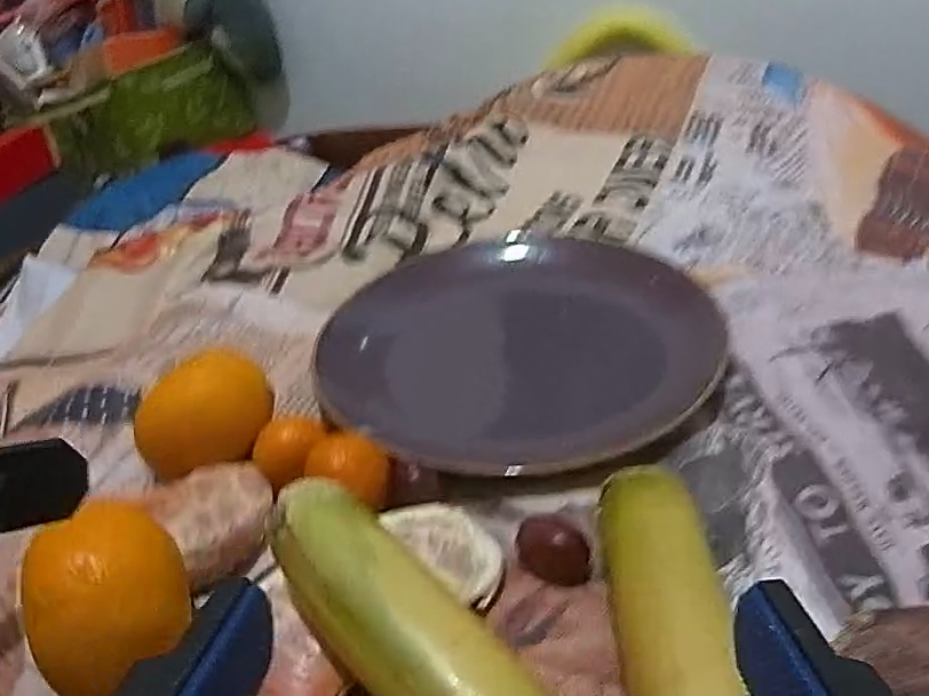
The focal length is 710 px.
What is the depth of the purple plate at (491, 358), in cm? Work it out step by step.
Actual span ≈ 18.9 cm
Edges: (314, 374), (727, 340)
Span in the image = √((727 - 314)² + (374 - 340)²) = 414 px
Depth = focal length × actual span / span in the image = 710 × 18.9 / 414 = 32.4 cm
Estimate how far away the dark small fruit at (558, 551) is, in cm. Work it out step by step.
Actual span ≈ 2.5 cm
Edges: (516, 551), (589, 551)
Span in the image = 589 - 516 = 73 px
Depth = focal length × actual span / span in the image = 710 × 2.5 / 73 = 24.3 cm
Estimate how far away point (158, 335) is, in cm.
37.0
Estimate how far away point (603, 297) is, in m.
0.361
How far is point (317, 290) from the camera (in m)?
0.400
